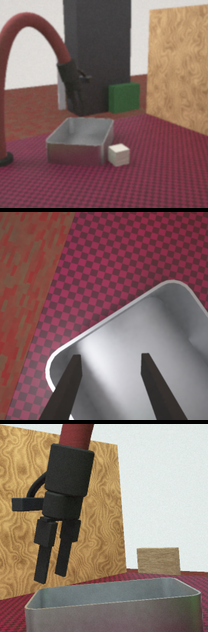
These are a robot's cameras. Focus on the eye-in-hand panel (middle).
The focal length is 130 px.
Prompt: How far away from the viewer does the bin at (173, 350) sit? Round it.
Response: Maybe 0.22 m.

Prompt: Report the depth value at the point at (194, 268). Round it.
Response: Looks like 0.24 m.

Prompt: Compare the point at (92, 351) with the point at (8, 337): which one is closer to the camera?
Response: The point at (92, 351) is closer.

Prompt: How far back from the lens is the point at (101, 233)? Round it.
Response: Maybe 0.25 m.

